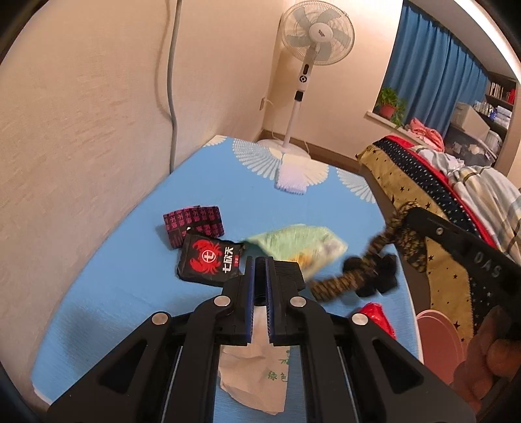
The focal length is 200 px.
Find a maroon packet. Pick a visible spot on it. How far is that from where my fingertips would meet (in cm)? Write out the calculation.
Where the fingertips would meet: pixel (260, 264), depth ≈ 13.1 cm
Maroon packet: pixel (194, 224), depth ≈ 25.8 cm
Forward = object depth - fingertip depth = 25.8 - 13.1 = 12.7 cm
Right of the fingertips ≈ -8.9 cm
Down from the fingertips ≈ -1.8 cm
Total distance = sqrt(forward^2 + right^2 + down^2) = sqrt(12.7^2 + (-8.9)^2 + (-1.8)^2) = 15.6 cm
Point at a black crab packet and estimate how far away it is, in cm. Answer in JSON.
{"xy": [208, 258], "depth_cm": 23.6}
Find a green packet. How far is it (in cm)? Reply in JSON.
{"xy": [300, 242], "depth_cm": 24.9}
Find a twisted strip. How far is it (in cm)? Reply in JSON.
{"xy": [345, 280], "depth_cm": 20.7}
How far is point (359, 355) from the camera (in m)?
0.050
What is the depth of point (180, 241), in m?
0.245
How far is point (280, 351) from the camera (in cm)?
16.0
